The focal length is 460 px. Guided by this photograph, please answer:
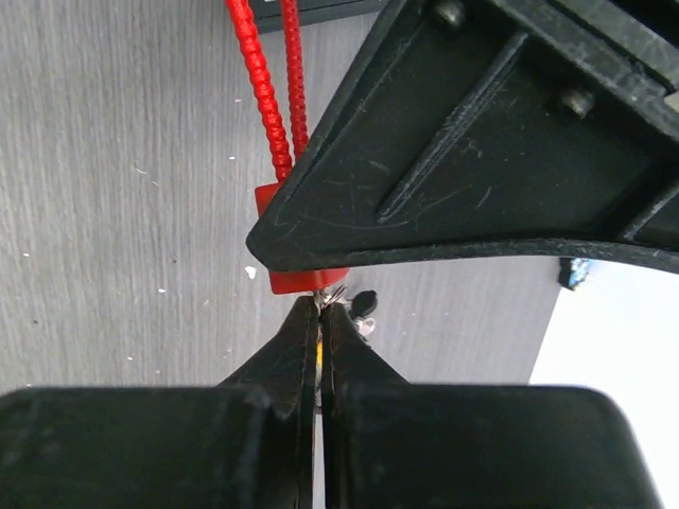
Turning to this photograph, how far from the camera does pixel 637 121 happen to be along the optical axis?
7.9cm

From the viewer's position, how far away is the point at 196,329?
0.316m

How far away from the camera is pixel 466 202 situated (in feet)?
0.332

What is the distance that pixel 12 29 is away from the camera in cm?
20.0

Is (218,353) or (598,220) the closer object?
(598,220)

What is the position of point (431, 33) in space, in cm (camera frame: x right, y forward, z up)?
(1.9, 9.4, 4.5)

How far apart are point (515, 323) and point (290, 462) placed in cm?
61.6

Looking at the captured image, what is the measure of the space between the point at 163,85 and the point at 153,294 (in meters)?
0.126

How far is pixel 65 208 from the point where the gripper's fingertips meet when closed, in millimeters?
170

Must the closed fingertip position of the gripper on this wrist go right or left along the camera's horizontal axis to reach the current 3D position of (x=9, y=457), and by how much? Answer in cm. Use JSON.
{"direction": "left", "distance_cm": 1.6}

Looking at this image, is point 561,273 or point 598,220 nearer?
point 598,220

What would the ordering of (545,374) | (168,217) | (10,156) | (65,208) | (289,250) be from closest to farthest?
(289,250) < (10,156) < (65,208) < (168,217) < (545,374)

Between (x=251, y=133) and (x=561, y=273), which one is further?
(x=561, y=273)

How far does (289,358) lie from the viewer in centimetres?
9.2

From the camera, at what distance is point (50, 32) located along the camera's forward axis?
0.685 feet

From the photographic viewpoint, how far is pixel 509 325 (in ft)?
1.997

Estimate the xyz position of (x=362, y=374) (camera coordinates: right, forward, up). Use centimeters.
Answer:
(0.4, 8.5, -2.2)

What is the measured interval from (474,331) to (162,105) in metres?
0.438

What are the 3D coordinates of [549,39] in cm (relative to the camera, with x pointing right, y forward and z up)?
(3.5, 7.8, 3.6)

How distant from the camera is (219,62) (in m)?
0.260

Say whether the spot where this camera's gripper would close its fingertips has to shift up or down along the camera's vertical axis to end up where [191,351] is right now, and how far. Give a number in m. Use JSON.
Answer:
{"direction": "down", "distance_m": 0.051}

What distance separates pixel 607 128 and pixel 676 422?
2.282 ft

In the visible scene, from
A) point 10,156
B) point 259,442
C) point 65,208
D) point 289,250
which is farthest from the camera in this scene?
point 65,208

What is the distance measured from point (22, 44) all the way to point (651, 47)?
0.242 metres

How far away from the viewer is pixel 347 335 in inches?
4.27

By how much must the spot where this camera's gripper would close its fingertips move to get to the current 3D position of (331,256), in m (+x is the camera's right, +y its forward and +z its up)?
(0.004, -0.035, 0.017)

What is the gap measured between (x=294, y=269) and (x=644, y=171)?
7.9 cm
